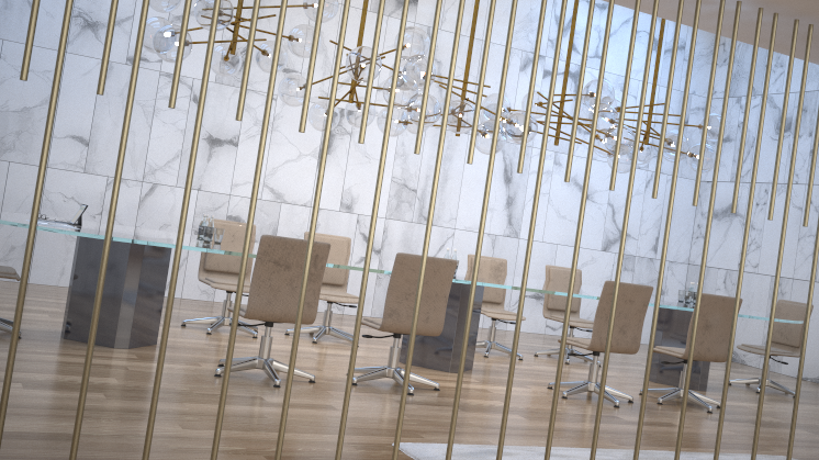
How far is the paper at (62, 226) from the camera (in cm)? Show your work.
Endpoints: (38, 223), (81, 228)
Real size ≈ 30.1 cm
Apparent size = √((81 − 38)² + (228 − 223)²) = 43 px
Focal length ≈ 970 px
Depth = focal length × real size ÷ apparent size = 970 × 30.1 ÷ 43 = 679.0 cm
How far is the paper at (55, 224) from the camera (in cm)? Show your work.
Endpoints: (36, 221), (77, 226)
Real size ≈ 28.9 cm
Apparent size = √((77 − 36)² + (226 − 221)²) = 41 px
Depth = focal length × real size ÷ apparent size = 970 × 28.9 ÷ 41 = 683.7 cm
